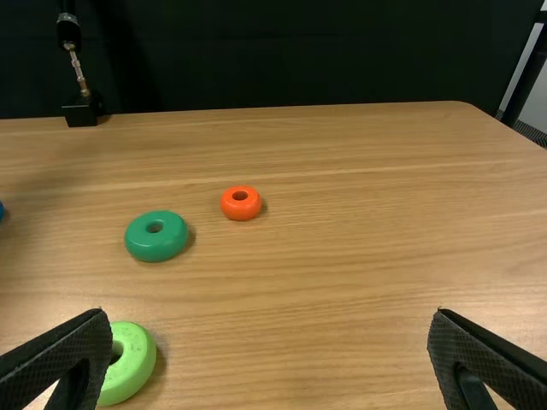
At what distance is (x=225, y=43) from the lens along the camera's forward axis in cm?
64.9

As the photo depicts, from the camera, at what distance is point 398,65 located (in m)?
0.700

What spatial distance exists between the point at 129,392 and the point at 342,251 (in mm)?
206

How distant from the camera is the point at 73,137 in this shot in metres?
0.508

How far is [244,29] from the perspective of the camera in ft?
2.092

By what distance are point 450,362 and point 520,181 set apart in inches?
17.23

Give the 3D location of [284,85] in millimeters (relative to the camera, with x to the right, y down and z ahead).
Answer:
(34, -258, 706)

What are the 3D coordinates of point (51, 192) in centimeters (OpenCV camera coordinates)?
(-25.7, -1.6, 39.1)

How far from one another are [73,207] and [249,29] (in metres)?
0.475

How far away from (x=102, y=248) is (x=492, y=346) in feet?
1.060

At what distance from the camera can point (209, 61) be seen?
0.666 meters

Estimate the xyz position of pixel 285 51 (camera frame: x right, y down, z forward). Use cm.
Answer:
(3.6, -31.3, 66.7)

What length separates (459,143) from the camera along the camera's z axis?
497 mm

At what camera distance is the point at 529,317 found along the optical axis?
26.0 centimetres

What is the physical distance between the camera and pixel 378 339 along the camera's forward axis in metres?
0.244

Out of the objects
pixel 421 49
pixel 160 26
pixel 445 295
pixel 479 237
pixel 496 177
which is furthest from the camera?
pixel 421 49

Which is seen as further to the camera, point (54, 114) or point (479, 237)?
point (54, 114)

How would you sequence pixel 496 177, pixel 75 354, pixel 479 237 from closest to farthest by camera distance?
pixel 75 354
pixel 479 237
pixel 496 177

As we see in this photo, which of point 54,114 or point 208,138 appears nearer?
point 208,138

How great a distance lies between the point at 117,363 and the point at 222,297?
0.298 feet

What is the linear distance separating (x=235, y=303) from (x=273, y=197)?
149 millimetres

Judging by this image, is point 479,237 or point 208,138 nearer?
point 479,237

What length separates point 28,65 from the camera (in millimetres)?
637
